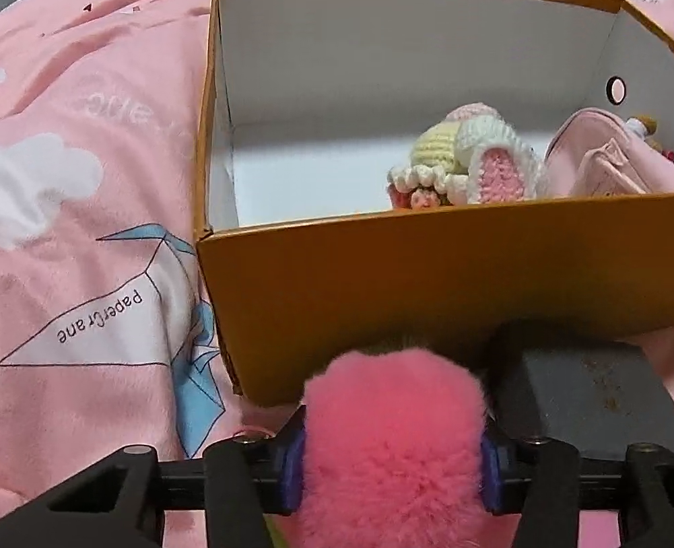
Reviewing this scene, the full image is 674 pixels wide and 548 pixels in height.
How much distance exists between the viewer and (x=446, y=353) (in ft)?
0.698

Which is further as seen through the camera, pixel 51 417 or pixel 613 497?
pixel 51 417

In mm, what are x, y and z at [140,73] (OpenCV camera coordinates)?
(-134, -134, 300)

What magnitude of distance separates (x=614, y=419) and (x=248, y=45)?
29.0 centimetres

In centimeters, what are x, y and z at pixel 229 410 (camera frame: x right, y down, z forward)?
(-5.1, 6.3, 22.5)

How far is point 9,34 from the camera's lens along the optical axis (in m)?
0.496

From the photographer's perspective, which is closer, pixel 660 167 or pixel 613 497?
pixel 613 497

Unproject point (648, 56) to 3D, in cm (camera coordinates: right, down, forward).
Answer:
(21.5, -16.0, 28.3)

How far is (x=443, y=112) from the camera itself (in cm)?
35.9

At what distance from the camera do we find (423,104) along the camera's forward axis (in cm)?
35.3

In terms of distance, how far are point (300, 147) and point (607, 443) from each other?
0.859 feet

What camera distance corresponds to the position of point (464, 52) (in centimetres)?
32.2

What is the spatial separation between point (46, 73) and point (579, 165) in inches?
15.51

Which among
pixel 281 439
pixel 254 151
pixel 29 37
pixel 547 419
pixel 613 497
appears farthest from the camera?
pixel 29 37

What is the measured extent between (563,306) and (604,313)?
3.3 centimetres

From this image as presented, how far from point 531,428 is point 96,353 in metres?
0.170

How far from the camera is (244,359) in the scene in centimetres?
18.8

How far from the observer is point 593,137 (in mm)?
250

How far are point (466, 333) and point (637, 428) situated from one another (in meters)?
0.081

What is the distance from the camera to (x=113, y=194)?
23.1 centimetres

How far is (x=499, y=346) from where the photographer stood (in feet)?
0.651

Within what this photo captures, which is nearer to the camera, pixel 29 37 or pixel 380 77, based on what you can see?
pixel 380 77

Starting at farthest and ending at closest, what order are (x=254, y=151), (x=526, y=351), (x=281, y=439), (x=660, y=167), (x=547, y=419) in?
1. (x=254, y=151)
2. (x=660, y=167)
3. (x=526, y=351)
4. (x=547, y=419)
5. (x=281, y=439)
